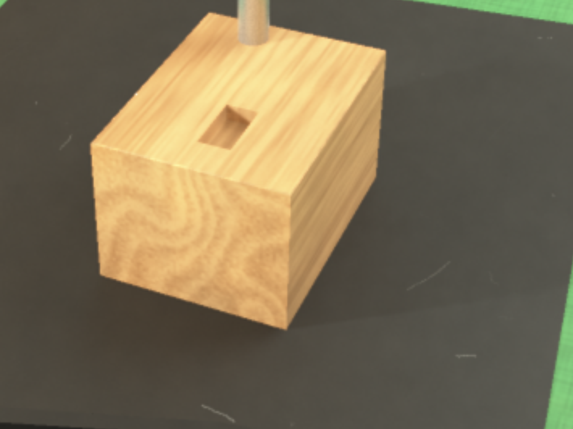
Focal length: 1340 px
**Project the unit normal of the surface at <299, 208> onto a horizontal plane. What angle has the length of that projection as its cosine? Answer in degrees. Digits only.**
0

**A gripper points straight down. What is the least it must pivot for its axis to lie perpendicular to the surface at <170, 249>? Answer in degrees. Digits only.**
90

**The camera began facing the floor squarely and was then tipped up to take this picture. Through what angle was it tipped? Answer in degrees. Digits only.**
52

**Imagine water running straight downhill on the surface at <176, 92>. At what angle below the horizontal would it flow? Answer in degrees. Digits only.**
0

